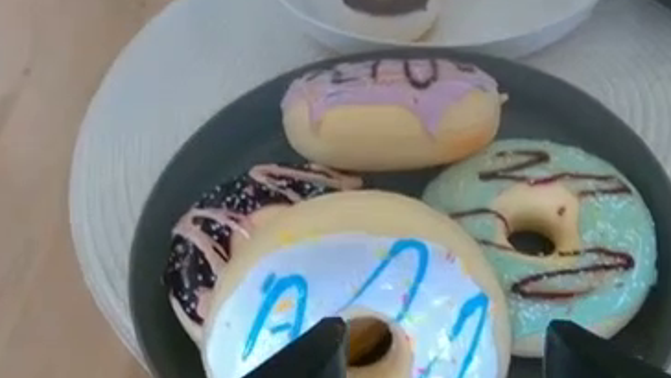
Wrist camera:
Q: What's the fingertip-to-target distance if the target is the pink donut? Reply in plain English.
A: 0.116 m away.
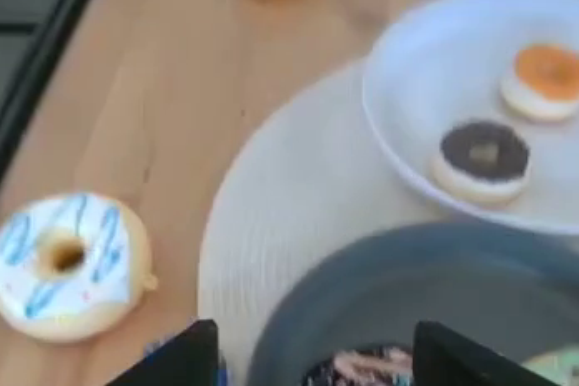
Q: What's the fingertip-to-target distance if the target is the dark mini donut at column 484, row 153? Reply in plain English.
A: 0.219 m away.
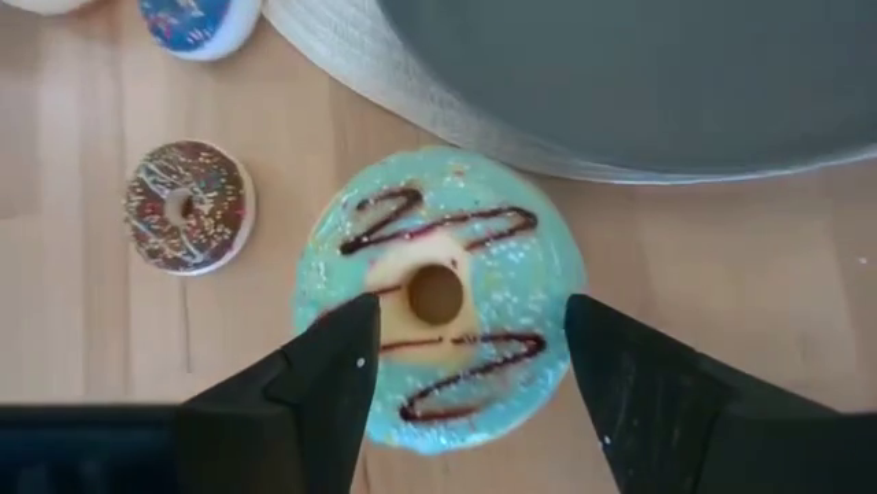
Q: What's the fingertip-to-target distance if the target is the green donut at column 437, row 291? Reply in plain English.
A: 0.014 m away.
